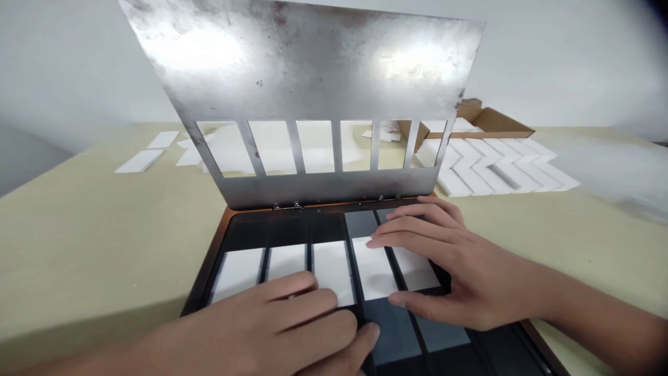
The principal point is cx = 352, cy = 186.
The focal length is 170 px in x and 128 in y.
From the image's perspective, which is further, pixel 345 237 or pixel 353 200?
pixel 353 200

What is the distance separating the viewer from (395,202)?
250 mm

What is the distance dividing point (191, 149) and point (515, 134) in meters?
0.671

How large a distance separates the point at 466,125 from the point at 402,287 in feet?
1.673

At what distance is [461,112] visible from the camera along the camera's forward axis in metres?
0.457

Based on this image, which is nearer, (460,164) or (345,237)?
(345,237)

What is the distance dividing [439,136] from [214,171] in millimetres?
384

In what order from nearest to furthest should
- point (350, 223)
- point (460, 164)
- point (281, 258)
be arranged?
point (281, 258) < point (350, 223) < point (460, 164)

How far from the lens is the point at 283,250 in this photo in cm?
18.8

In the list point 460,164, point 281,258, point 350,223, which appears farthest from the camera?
point 460,164

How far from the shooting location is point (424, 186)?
245 millimetres

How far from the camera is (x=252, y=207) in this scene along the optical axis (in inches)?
8.52

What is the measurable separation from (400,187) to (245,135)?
20.4cm

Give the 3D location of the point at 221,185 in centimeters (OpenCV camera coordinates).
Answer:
(-15.3, -0.2, 19.3)

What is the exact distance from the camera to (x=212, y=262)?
0.175 meters

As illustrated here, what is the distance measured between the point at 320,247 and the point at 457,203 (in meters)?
0.233

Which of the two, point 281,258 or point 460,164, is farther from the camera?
point 460,164

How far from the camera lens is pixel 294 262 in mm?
178

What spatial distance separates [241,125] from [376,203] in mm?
202

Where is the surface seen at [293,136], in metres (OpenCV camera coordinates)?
(-0.062, -0.071, 0.174)

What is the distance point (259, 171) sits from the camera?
0.624 feet

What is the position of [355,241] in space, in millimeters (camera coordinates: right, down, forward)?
(5, 88, 201)

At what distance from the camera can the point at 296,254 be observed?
185 millimetres
